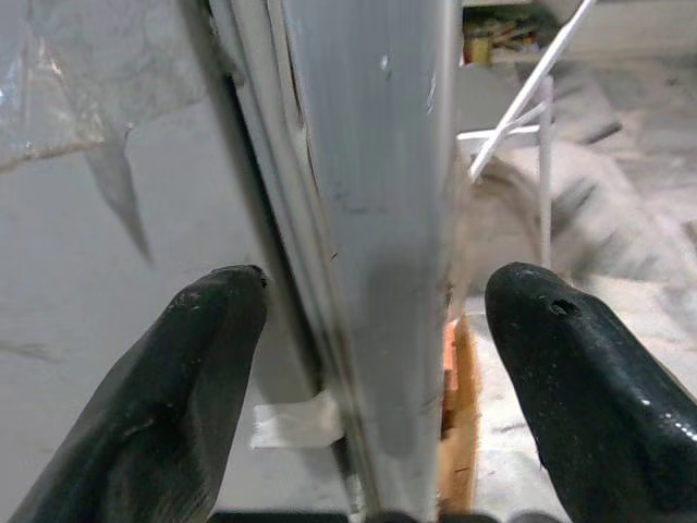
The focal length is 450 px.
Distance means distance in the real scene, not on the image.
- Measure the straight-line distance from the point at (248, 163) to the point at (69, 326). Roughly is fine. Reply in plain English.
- roughly 3 inches
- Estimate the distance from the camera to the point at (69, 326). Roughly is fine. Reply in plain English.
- Estimated at 4 inches.
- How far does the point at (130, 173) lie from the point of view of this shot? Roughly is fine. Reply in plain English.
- Roughly 3 inches from the viewpoint.
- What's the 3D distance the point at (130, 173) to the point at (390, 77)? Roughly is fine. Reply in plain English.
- I'd say 2 inches.
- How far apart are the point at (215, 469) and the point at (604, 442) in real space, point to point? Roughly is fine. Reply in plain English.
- Just about 2 inches.
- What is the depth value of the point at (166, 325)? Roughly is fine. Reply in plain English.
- 3 inches from the camera.
